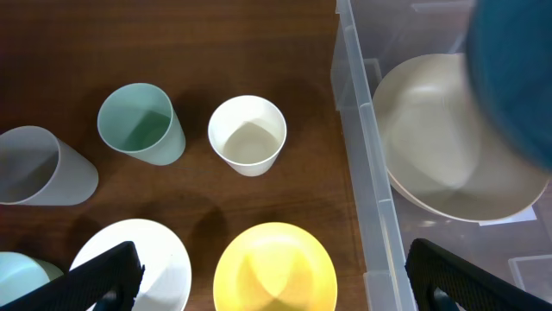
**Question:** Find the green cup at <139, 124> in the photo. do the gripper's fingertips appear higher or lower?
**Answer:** In the photo, the gripper's fingertips appear lower than the green cup at <139, 124>.

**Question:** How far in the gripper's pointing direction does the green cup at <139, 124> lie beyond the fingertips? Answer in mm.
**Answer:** Something like 251 millimeters.

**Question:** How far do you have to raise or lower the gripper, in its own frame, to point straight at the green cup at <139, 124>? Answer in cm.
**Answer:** In the gripper's frame, the vertical correction needed to align with the green cup at <139, 124> is 4.3 centimeters down.

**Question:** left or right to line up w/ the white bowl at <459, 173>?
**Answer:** Looks like right.

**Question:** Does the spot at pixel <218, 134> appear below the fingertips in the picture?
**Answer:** No.

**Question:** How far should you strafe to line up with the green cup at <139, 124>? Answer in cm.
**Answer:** About 16.8 centimeters to the left, I think.

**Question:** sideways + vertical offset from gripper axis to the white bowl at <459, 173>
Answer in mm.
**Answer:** Move the gripper 231 millimeters to the right and 102 millimeters down.

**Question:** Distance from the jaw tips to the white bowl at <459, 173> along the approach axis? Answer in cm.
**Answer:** 23.7 centimeters.

